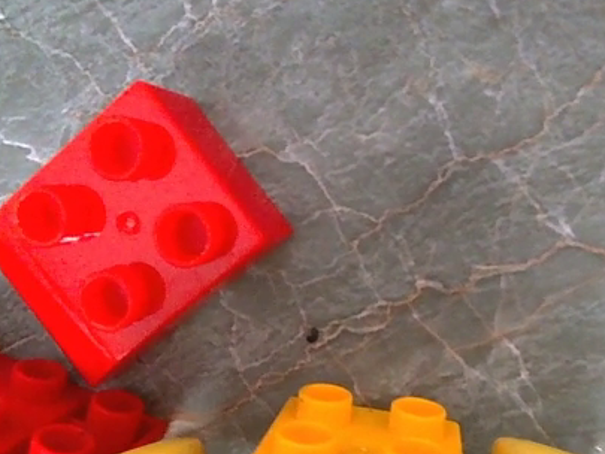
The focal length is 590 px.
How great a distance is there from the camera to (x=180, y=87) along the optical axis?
0.358 feet

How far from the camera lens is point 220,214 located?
89mm

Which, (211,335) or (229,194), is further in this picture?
(211,335)

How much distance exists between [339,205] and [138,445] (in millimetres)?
56

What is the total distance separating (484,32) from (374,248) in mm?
41

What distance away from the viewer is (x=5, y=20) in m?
0.115

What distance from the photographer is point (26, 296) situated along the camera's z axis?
10.0 centimetres

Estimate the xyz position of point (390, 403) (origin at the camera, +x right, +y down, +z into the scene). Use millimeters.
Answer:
(16, 32, 105)

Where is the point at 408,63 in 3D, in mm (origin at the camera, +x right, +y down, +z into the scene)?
(18, -28, 100)

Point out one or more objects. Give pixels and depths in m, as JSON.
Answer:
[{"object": "bench", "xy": [537, 118], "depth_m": 0.096}]

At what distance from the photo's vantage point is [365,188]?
10.3 centimetres

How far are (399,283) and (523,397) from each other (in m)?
0.030

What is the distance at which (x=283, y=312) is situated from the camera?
0.354ft

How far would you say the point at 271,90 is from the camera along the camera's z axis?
4.15 inches

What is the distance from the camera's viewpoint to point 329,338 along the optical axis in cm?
10.6

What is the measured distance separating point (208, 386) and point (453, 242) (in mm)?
54
